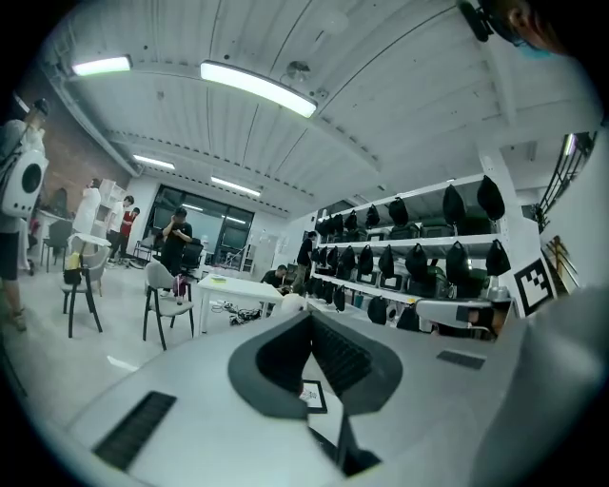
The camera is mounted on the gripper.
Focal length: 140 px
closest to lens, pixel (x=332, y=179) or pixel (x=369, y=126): Pixel (x=369, y=126)
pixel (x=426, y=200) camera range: 1.03 m
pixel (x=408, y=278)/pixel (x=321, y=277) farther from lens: Pixel (x=321, y=277)
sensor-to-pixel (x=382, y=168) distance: 2.10 m
